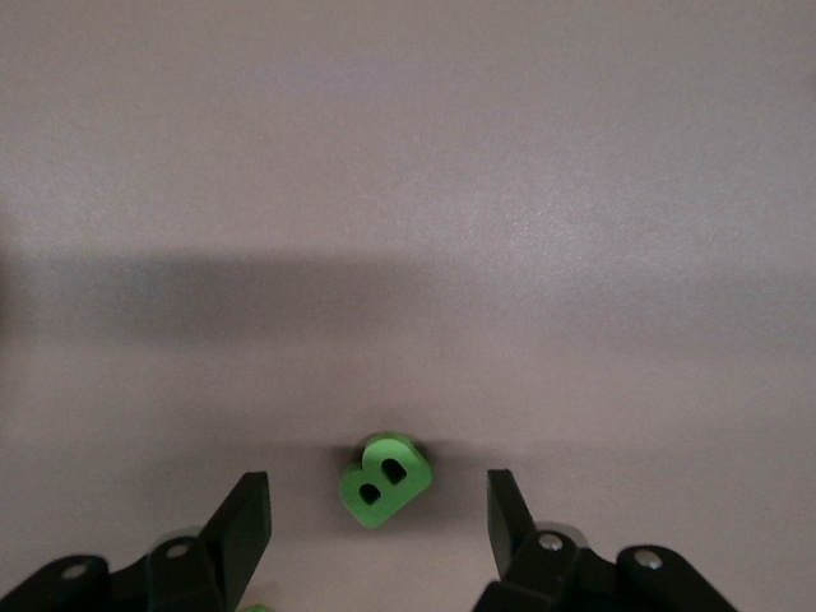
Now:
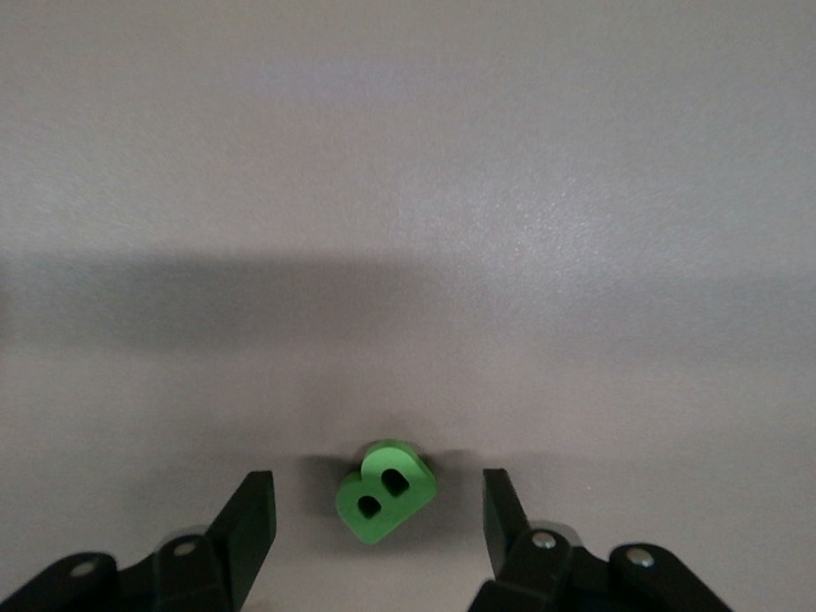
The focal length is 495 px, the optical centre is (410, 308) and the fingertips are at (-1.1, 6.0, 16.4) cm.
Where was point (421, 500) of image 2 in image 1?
[417, 487]
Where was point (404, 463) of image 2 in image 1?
[402, 453]
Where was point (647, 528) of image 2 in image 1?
[629, 514]
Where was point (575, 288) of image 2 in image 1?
[560, 291]
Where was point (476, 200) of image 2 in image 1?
[467, 210]
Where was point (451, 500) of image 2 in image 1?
[446, 487]
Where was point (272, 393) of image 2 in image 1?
[279, 388]
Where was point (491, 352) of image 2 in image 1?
[482, 350]
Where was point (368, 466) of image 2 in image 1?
[369, 456]
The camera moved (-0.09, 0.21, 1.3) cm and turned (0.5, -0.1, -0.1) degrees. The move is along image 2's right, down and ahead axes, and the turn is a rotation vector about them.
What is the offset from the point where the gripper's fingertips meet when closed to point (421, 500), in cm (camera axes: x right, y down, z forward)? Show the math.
In image 1: (417, 487)
Lens distortion: small
With the camera's turn undone = (417, 487) rotated by (-0.5, 0.1, 0.1) degrees = (418, 492)
Parallax in y = 492 - 500 = -8 px, too small to triangulate
Depth by eye ≈ 16.2 cm
Right of the camera = (x - centre x) × depth / focal length = (421 - 410) × 16.2 / 495 = 0.4 cm
Down from the camera = (y - centre y) × depth / focal length = (500 - 308) × 16.2 / 495 = 6.3 cm
Offset = (right, down, depth) - fingertips = (0.4, 6.3, 16.2) - (-1.1, 6.0, 16.4) = (1.5, 0.3, -0.2) cm
Between the fingers? yes
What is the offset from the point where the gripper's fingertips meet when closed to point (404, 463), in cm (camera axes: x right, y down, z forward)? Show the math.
In image 1: (402, 453)
Lens distortion: small
With the camera's turn undone = (402, 453) rotated by (-0.5, 0.1, 0.1) degrees = (403, 458)
Parallax in y = 458 - 463 = -5 px, too small to triangulate
Depth by eye ≈ 16.1 cm
Right of the camera = (x - centre x) × depth / focal length = (404 - 410) × 16.1 / 495 = -0.2 cm
Down from the camera = (y - centre y) × depth / focal length = (463 - 308) × 16.1 / 495 = 5.0 cm
Offset = (right, down, depth) - fingertips = (-0.2, 5.0, 16.1) - (-1.1, 6.0, 16.4) = (0.9, -1.0, -0.3) cm
Between the fingers? yes
